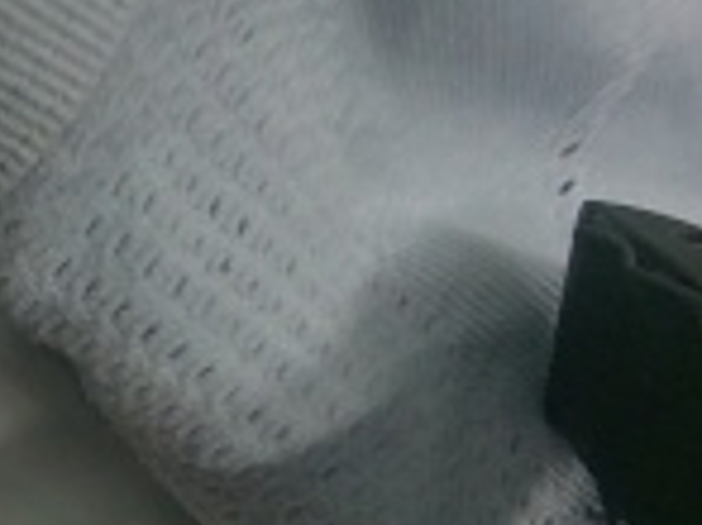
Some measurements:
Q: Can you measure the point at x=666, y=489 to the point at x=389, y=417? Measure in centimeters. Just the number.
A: 2.4
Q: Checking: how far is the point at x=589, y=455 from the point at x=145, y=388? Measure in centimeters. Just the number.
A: 4.1
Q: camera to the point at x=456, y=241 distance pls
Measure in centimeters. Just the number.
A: 12.5
